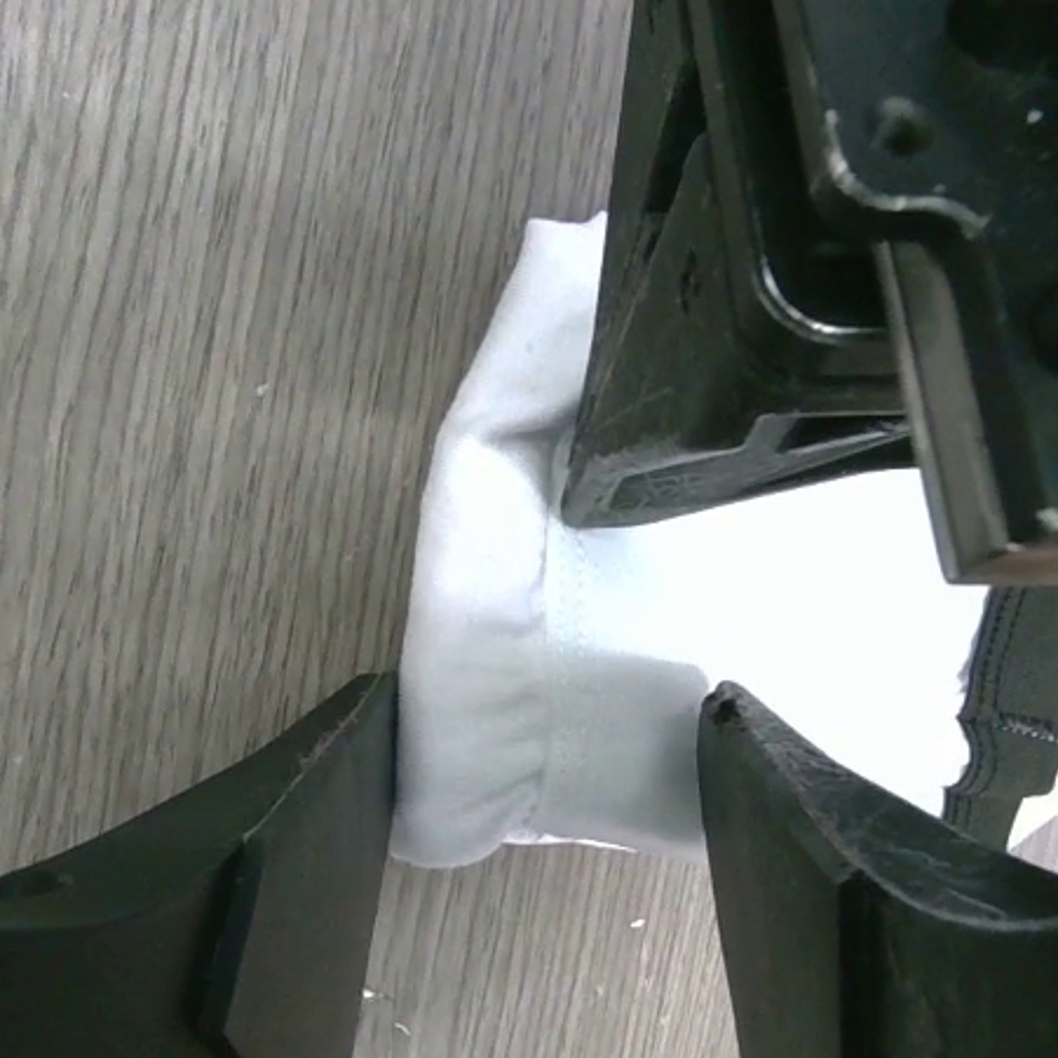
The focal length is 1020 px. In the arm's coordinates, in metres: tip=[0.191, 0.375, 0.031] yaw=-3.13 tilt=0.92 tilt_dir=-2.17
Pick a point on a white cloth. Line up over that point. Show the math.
White cloth: pixel (782, 597)
Where the gripper would land: (539, 698)
Gap right in the image ≈ 0.044 m
Gap up in the image ≈ 0.011 m
Image right, in the arm's axes = (cos(yaw), sin(yaw)) = (cos(-3.13), sin(-3.13)) = (-1.000, -0.012)
Image up, in the arm's axes = (-sin(yaw), cos(yaw)) = (0.012, -1.000)
Move = gap right × image right + gap up × image up = 0.044 × (-1.000, -0.012) + 0.011 × (0.012, -1.000) = (-0.044, -0.012) m
Goal = tip + move = (0.191, 0.375) + (-0.044, -0.012) = (0.147, 0.363) m
Length of the move = √((-0.044)² + (-0.012)²) = 0.046 m
Lined up before moving (within 0.02 m)? 0.046 ≥ 0.02, so no
